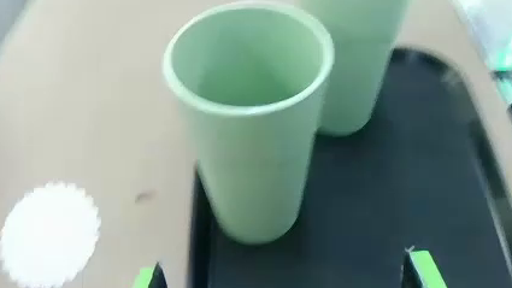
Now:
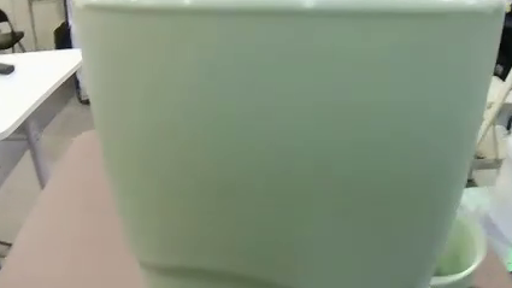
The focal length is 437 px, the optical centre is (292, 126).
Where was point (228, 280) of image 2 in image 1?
moved
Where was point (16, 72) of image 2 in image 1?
out of view
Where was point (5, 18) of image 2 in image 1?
out of view
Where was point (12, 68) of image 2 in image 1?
out of view
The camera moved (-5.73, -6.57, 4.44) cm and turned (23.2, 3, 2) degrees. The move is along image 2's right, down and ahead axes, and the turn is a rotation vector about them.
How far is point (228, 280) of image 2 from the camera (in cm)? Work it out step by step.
Same point in image 1: it moved, so can't triangulate
Estimated depth ~ 7.3 cm
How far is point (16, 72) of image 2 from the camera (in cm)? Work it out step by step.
Same point in image 1: out of view, so can't triangulate
Estimated depth ~ 103.4 cm
